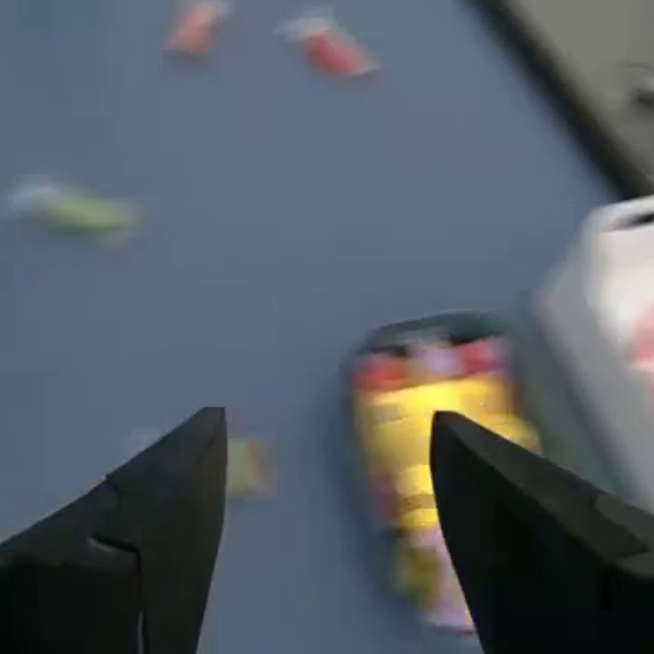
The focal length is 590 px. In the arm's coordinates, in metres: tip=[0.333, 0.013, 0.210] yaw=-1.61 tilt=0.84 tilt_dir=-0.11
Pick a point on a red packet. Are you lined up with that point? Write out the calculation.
Red packet: pixel (335, 53)
Spot straight below the gripper: (266, 561)
Gap right in the image ≈ 0.048 m
Gap up in the image ≈ 0.380 m
Image right, in the arm's axes = (cos(yaw), sin(yaw)) = (cos(-1.61), sin(-1.61)) = (-0.039, -0.999)
Image up, in the arm's axes = (-sin(yaw), cos(yaw)) = (0.999, -0.039)
Move = gap right * image right + gap up * image up = 0.048 * (-0.039, -0.999) + 0.380 * (0.999, -0.039) = (0.378, -0.063) m
Goal = tip + move = (0.333, 0.013) + (0.378, -0.063) = (0.711, -0.050) m
Length of the move = sqrt(0.378^2 + (-0.063)^2) = 0.383 m
Lined up (within 0.02 m)? 0.383 >= 0.02, so no
